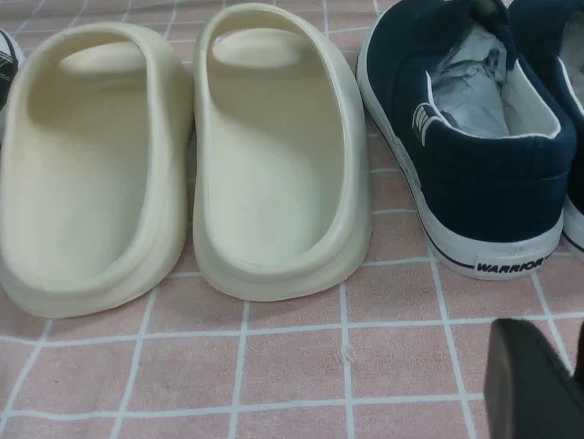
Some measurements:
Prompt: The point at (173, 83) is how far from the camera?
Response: 36.2 centimeters

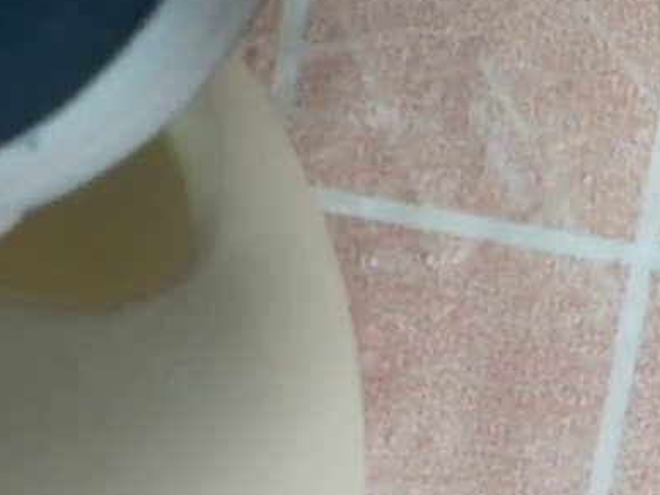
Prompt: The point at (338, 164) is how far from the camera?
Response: 19.8 centimeters

